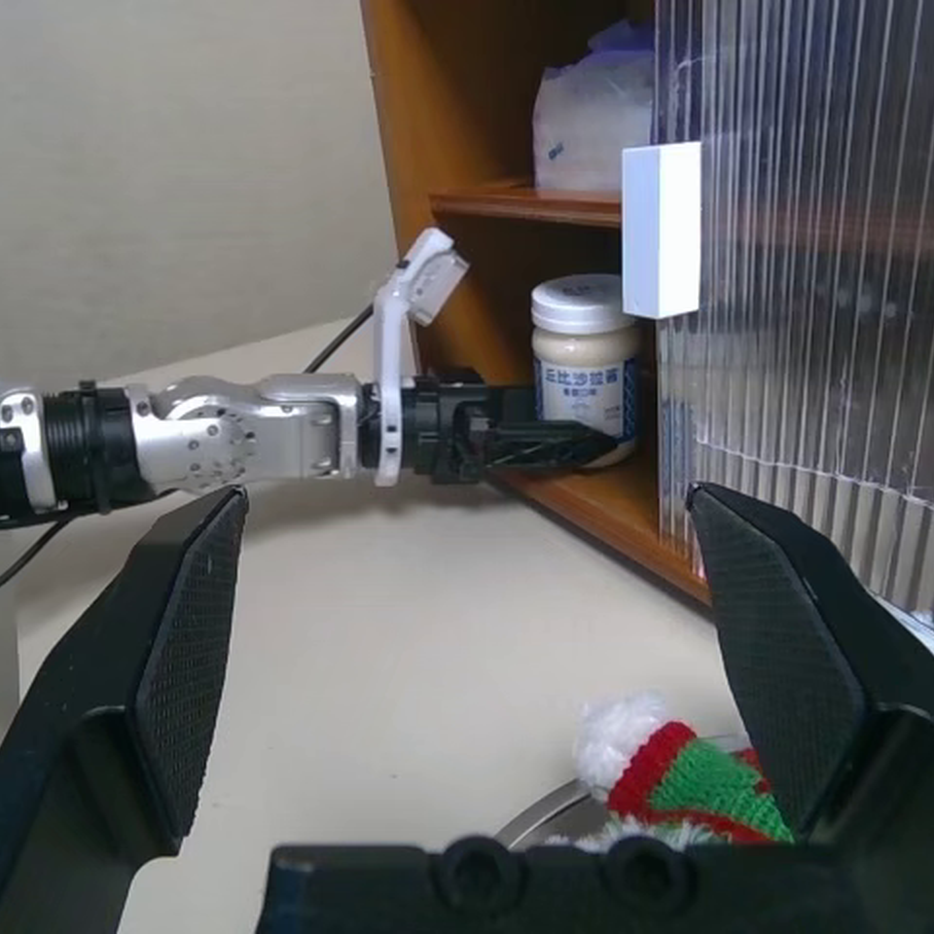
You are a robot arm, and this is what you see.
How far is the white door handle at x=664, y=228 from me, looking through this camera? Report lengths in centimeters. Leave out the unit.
26.0

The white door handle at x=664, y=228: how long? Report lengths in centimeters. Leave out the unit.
5.7

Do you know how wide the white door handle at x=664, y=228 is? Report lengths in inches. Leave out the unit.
1.0

